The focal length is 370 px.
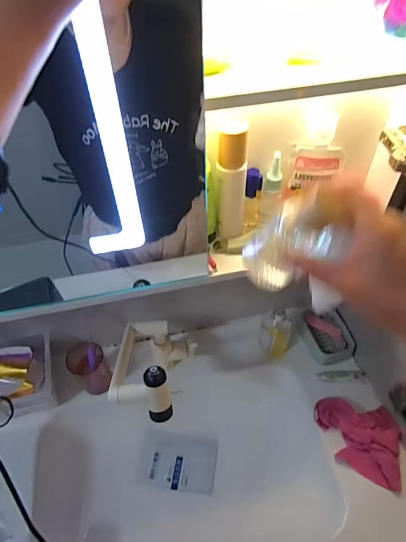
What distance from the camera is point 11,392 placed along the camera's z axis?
67.5 centimetres

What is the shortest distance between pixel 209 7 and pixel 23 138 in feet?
2.05

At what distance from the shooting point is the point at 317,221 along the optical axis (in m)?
0.30

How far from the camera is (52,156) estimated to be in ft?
3.07

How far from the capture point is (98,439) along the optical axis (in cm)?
78.4

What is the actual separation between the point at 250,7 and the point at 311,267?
0.32 m

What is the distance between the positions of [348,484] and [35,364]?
60.7 centimetres

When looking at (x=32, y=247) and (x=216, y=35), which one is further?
(x=32, y=247)

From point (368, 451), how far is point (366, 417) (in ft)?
0.19

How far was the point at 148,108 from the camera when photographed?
74.0 centimetres

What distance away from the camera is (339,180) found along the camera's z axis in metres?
0.59

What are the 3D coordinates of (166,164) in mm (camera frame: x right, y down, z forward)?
(-80, -232, 820)

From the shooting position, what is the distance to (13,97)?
0.762ft

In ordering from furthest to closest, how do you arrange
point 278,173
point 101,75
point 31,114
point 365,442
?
point 31,114 > point 365,442 > point 278,173 > point 101,75

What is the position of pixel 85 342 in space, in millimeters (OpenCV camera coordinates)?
(-232, 142, 743)

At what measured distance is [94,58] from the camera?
0.987 ft

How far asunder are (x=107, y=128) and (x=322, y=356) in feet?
2.15

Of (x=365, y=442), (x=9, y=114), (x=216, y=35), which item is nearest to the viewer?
(x=9, y=114)

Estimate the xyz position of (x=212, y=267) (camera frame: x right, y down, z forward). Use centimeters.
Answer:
(1.3, -0.5, 53.5)

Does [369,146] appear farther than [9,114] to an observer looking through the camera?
Yes

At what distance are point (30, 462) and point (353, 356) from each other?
2.210 feet

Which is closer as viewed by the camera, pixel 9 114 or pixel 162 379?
pixel 9 114

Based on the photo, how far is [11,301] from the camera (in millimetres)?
916
